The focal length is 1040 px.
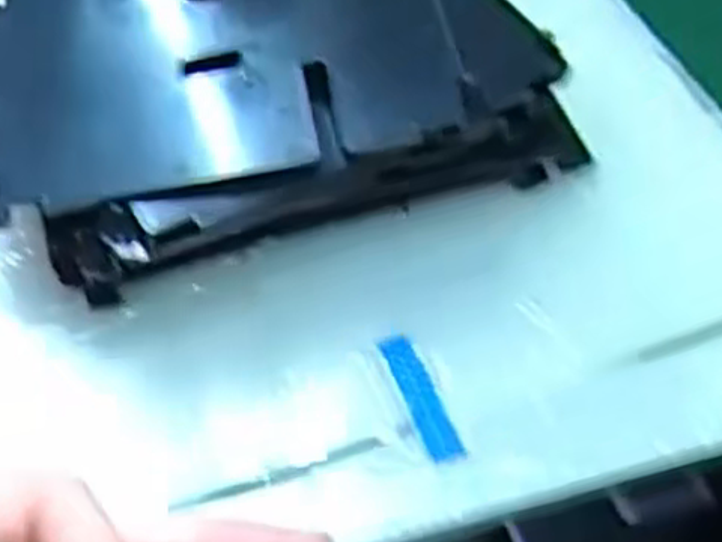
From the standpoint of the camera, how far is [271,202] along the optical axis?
36.2 centimetres

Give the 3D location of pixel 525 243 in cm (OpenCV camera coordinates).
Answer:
(7.2, -1.3, 47.6)

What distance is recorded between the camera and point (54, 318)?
1.289ft

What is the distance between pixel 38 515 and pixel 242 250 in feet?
0.72

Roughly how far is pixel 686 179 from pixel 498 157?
0.10m

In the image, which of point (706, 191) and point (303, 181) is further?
point (706, 191)

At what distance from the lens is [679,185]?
45.5 cm

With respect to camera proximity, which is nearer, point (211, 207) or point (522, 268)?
point (211, 207)

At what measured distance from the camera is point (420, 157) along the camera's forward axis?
0.37 m

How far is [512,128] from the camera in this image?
38.2 cm

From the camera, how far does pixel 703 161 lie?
1.464ft

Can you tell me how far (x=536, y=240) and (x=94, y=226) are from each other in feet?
0.69

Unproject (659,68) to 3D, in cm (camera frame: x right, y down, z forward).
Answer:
(12.7, -8.7, 46.5)

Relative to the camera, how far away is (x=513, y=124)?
0.38 metres

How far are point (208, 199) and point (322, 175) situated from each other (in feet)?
0.13

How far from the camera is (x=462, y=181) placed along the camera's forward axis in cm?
40.0

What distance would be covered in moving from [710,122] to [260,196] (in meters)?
0.20

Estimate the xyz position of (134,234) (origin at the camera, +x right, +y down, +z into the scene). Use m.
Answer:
(-0.077, -0.013, 0.350)

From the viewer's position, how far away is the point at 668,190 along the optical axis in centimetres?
46.0

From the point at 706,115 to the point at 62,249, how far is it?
26.6cm
